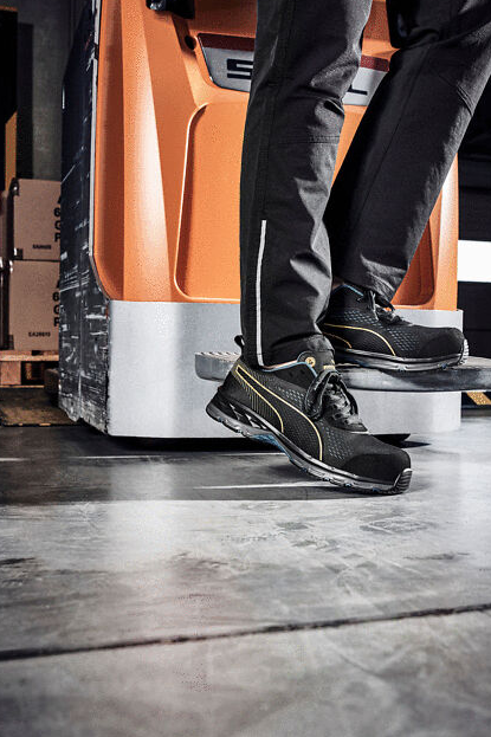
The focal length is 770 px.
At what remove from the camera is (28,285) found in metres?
5.57

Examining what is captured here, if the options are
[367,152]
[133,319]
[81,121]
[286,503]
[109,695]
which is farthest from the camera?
[81,121]

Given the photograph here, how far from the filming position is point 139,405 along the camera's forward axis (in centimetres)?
211

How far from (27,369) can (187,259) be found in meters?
3.45

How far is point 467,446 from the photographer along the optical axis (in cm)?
237

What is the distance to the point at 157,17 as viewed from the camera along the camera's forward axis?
83.4 inches

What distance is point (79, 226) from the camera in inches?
101

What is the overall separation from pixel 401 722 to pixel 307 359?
968 millimetres

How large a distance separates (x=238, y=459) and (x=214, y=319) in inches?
15.3

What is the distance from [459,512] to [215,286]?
3.49ft

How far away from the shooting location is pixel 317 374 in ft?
4.87

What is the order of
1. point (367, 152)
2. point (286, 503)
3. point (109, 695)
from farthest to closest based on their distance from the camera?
point (367, 152) → point (286, 503) → point (109, 695)

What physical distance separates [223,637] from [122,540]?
41 centimetres

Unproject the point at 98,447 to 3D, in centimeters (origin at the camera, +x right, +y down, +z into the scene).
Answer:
(-42, 23, 220)

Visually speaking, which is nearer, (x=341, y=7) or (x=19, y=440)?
(x=341, y=7)

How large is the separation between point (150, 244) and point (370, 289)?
2.34 feet

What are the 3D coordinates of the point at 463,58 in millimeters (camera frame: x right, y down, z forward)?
(459, -653, 1609)

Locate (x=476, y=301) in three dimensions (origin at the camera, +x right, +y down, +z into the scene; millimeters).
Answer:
(5256, -1535, 17378)

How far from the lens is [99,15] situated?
2274mm

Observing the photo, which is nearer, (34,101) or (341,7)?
(341,7)

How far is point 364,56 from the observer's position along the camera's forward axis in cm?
223

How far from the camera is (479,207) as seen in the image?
17.3 meters

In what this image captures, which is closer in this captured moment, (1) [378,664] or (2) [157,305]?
(1) [378,664]
